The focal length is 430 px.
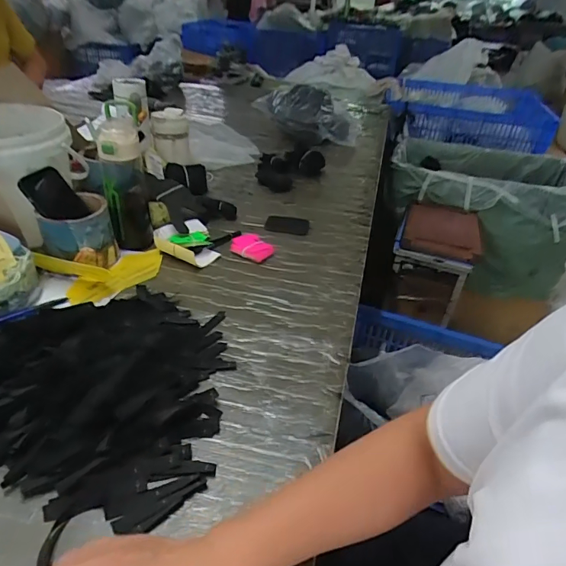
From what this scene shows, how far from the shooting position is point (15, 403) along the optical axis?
1.543 feet

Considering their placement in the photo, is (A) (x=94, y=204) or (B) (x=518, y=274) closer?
(A) (x=94, y=204)

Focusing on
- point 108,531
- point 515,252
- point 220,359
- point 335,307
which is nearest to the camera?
point 108,531

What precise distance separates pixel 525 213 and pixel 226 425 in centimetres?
137.7

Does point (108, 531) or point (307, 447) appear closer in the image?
point (108, 531)

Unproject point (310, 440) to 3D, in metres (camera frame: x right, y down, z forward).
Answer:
(0.030, 0.176, 0.483)

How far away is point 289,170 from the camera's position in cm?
112.9

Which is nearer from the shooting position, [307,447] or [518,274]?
[307,447]

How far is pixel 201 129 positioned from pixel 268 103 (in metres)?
0.23

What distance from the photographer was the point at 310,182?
3.657 feet

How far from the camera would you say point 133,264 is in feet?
2.36

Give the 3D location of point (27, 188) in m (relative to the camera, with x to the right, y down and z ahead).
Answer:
(-0.449, -0.167, 0.760)

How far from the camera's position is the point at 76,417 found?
47.1 centimetres

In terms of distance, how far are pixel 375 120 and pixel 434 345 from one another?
1.11m

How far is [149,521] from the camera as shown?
0.40 m

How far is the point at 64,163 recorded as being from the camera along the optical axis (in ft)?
2.39

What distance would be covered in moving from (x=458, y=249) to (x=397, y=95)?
1.03 m

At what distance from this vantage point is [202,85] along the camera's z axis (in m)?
1.71

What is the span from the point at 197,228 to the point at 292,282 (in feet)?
0.75

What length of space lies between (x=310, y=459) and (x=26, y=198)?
57.0cm

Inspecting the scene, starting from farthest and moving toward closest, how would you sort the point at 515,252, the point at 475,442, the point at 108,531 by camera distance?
the point at 515,252
the point at 108,531
the point at 475,442

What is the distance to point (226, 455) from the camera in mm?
466

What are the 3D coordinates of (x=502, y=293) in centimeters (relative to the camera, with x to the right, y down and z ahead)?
(79.0, 3.7, 156.0)
